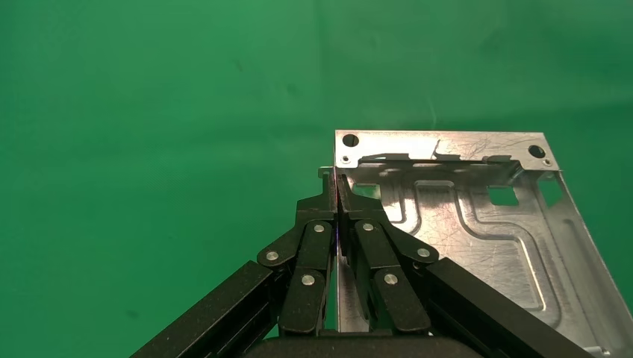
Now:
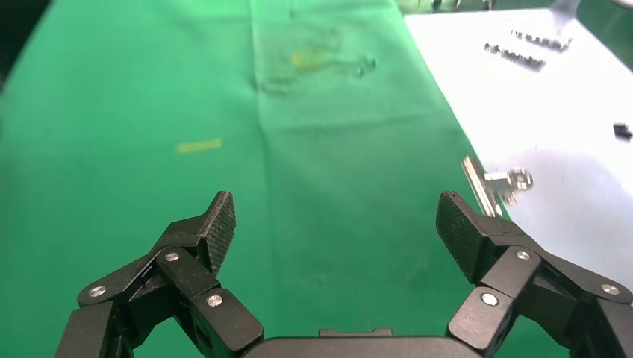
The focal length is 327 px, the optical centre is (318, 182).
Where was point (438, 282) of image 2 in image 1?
[476, 49]
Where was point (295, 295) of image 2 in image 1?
[310, 59]
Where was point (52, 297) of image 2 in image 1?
[42, 58]
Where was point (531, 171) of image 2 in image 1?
out of view
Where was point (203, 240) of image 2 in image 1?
on the gripper
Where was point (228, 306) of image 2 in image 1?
on the gripper
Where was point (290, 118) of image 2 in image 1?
out of view
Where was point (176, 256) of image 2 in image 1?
on the gripper
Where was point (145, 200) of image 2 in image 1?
out of view
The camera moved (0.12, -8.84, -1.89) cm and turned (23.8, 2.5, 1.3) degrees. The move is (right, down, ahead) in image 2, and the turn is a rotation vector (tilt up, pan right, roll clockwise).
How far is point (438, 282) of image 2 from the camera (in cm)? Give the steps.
Match in image 1: (476, 49)
Lens distortion: small
With the camera's turn undone = (476, 49) rotated by (-23.8, -2.5, -1.3) degrees = (446, 190)
Parallax in y = 190 - 282 = -92 px
Pixels from centre = 190 - 182 = 8 px
Depth = (focal length * move down - pixels from centre * move ahead) / parallax = (327 * (-8.84) - 8 * (-1.89)) / (-92) = (-2890.68 - (-15.12)) / (-92) = -2875.56 / (-92) = 31.3 cm
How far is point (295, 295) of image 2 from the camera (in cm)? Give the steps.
Match in image 1: (310, 59)
Lens distortion: small
With the camera's turn undone = (310, 59) rotated by (-23.8, -2.5, -1.3) degrees = (295, 200)
Parallax in y = 200 - 295 = -95 px
Pixels from centre = 200 - 182 = 18 px
Depth = (focal length * move down - pixels from centre * move ahead) / parallax = (327 * (-8.84) - 18 * (-1.89)) / (-95) = (-2890.68 - (-34.02)) / (-95) = -2856.66 / (-95) = 30.1 cm
